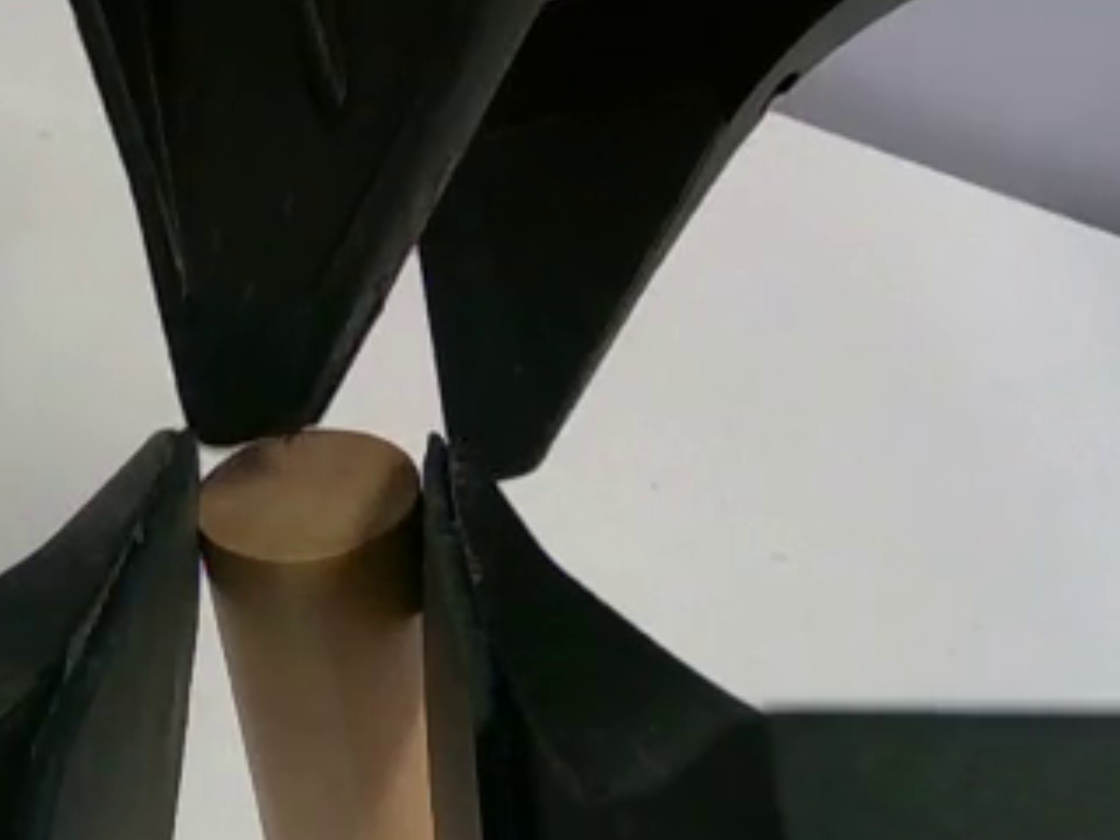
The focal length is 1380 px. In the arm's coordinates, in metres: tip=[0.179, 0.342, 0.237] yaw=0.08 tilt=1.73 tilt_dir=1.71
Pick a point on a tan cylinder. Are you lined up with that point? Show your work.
Tan cylinder: pixel (313, 509)
Spot straight below the gripper: (313, 471)
Gap right in the image ≈ -0.001 m
Gap up in the image ≈ -0.010 m
Image right, in the arm's axes = (cos(yaw), sin(yaw)) = (cos(0.08), sin(0.08)) = (0.997, 0.080)
Image up, in the arm's axes = (-sin(yaw), cos(yaw)) = (-0.080, 0.997)
Move = gap right × image right + gap up × image up = -0.001 × (0.997, 0.080) + (-0.010) × (-0.080, 0.997) = (0.000, -0.010) m
Target = tip + move = (0.179, 0.342) + (0.000, -0.010) = (0.179, 0.332) m
Distance to move = √(0.000² + (-0.010)²) = 0.010 m
Lined up (within 0.02 m)? 0.010 < 0.02, so yes
